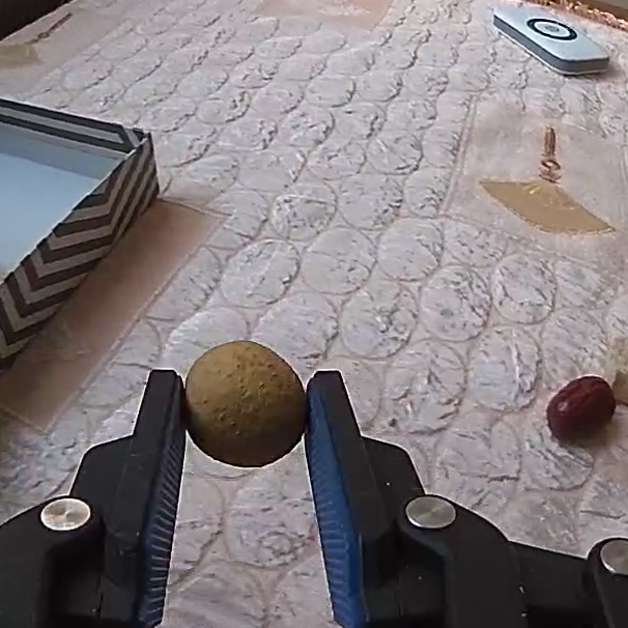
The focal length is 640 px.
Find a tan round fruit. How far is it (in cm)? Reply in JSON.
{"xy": [247, 403], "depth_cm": 11.0}
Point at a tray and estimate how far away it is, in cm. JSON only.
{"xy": [51, 189], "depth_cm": 32.5}
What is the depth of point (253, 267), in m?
0.278
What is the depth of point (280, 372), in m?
0.115
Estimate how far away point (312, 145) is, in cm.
35.2
